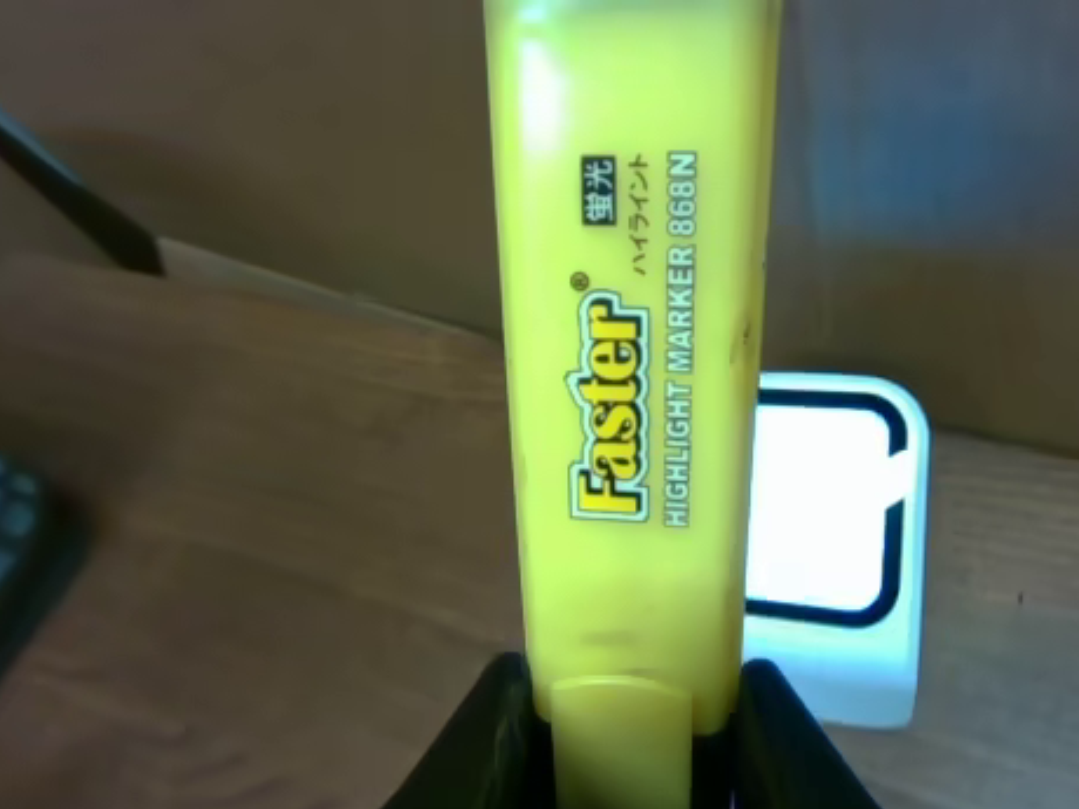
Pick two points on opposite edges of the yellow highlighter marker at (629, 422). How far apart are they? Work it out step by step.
True size ~ 2.3 cm
Opposite edges: (512, 422), (749, 422)
Size in the image = 749 - 512 = 237 px
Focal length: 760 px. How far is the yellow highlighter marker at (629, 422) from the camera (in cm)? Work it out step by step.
Distance = focal length * true size / size in the image = 760 * 2.3 / 237 = 7.4 cm
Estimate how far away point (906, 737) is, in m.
0.304
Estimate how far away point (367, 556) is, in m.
0.415
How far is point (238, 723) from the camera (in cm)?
38.1
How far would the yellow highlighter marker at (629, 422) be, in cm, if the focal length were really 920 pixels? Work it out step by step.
Distance = focal length * true size / size in the image = 920 * 2.3 / 237 = 8.9 cm
